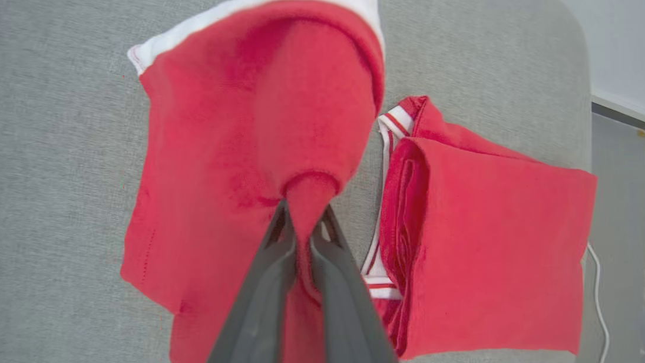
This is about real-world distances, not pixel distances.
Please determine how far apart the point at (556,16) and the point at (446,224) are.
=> 28.6 centimetres
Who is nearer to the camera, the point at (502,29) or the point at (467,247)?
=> The point at (467,247)
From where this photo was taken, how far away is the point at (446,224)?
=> 19.7 centimetres
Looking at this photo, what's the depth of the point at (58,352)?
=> 17.8 centimetres
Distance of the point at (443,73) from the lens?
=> 25.3 centimetres
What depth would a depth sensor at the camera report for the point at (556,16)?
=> 31.2 centimetres
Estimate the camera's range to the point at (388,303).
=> 20.7 centimetres
